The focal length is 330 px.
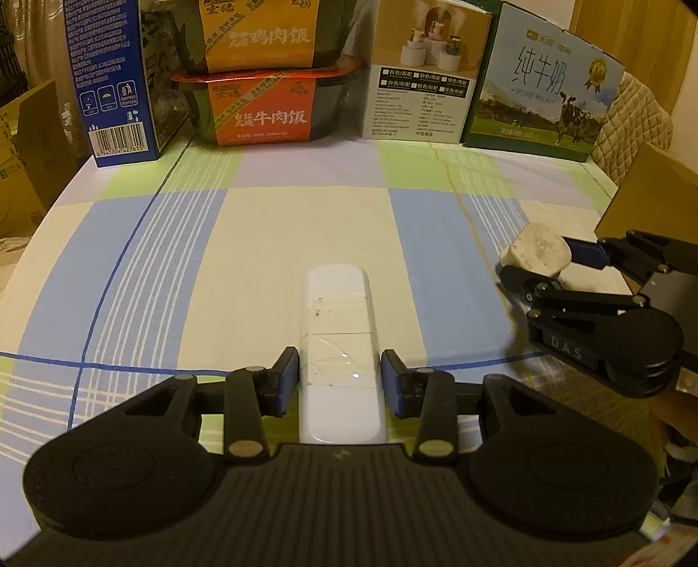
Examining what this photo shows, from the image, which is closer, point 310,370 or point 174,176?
point 310,370

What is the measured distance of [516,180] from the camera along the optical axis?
32.9 cm

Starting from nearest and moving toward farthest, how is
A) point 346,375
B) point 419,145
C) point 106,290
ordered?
point 346,375 < point 106,290 < point 419,145

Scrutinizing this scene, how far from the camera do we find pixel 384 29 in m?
0.252

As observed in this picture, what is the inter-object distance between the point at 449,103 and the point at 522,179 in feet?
0.410

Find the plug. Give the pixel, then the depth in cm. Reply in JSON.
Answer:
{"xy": [538, 254], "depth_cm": 19.8}

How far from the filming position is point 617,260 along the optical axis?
0.525 ft

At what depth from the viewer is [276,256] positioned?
22.4 centimetres

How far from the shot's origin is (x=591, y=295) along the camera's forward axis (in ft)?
0.437

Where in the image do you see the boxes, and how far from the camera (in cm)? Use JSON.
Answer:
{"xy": [419, 70], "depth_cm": 29.0}

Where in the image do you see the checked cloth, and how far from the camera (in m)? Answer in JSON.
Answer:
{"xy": [270, 244], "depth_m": 0.231}

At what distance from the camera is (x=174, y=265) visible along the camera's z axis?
211 mm

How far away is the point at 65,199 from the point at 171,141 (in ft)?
0.473

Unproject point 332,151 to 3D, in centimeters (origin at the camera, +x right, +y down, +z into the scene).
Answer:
(-0.9, -13.0, 32.3)

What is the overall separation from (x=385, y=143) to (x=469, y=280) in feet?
0.658

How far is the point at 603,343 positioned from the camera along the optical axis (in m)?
0.106

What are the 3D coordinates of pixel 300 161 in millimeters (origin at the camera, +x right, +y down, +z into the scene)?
(-40, -113, 305)

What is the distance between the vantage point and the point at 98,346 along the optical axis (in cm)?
16.3

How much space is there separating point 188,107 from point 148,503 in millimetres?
340

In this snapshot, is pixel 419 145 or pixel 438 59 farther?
pixel 419 145

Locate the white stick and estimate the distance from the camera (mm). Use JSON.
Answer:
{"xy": [337, 345], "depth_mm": 149}
